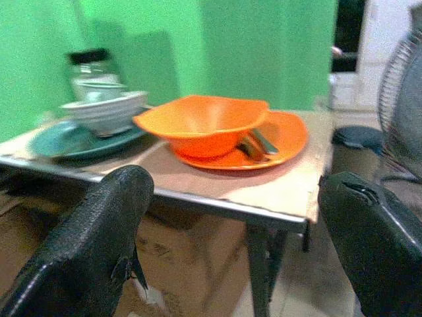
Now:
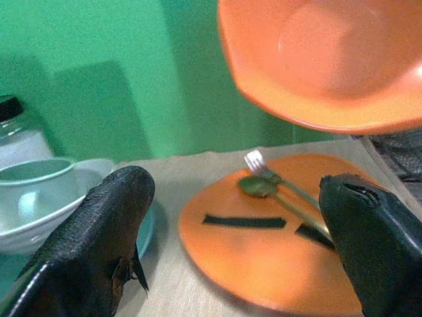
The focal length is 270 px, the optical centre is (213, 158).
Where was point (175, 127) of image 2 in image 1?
[198, 82]
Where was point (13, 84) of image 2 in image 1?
[105, 41]
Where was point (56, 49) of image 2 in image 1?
[132, 19]
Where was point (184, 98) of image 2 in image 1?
[205, 61]
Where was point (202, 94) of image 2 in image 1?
[217, 58]
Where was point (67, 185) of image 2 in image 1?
[114, 93]
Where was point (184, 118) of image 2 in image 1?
[204, 76]
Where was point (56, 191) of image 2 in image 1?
[108, 94]
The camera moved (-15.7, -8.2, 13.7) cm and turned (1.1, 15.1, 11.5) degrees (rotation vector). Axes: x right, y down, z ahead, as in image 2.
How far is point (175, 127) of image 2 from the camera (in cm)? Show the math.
Match in image 1: (198, 82)
Lens distortion: small
Corrected for the turn = (198, 82) rotated by (-1.1, -15.1, -11.5) degrees = (109, 95)
Parallax in x = 109 - 175 = -66 px
Pixels from centre = 109 - 213 = -104 px
Depth = (focal length * move right - pixels from centre * move ahead) / parallax = (270 * (-15.7) - (-104) * 13.7) / (-66) = (-4239 - (-1424.8)) / (-66) = -2814.2 / (-66) = 42.6 cm
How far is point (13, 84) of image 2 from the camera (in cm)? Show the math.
Match in image 1: (105, 41)
Lens distortion: small
Corrected for the turn = (105, 41) rotated by (-1.1, -15.1, -11.5) degrees = (-14, 63)
Parallax in x = -14 - 13 = -27 px
Pixels from centre = -14 - 213 = -227 px
Depth = (focal length * move right - pixels from centre * move ahead) / parallax = (270 * (-15.7) - (-227) * 13.7) / (-27) = (-4239 - (-3109.9)) / (-27) = -1129.1 / (-27) = 41.8 cm
